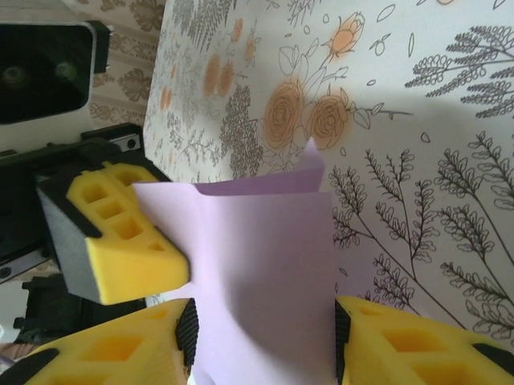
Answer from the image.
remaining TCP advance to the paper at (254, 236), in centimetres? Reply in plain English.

Counting only the direction the gripper points, the paper at (254, 236) is ahead of the jaw tips by 0.9 centimetres.

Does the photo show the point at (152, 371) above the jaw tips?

No.

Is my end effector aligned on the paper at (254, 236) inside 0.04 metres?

yes

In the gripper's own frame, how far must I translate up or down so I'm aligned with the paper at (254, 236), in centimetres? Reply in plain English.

The TCP, moving up or down in the tool frame to center on the paper at (254, 236), needs to go 2.1 centimetres up.

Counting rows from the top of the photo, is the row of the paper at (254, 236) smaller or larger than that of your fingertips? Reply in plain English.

The row number is smaller for the paper at (254, 236).

